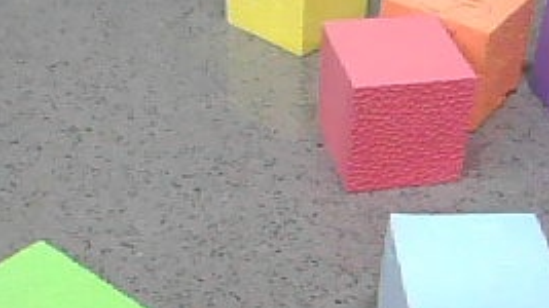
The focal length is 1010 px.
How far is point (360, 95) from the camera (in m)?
0.46
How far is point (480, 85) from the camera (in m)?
0.52
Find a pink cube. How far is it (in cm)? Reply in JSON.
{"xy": [395, 77], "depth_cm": 45.8}
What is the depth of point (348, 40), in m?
0.48
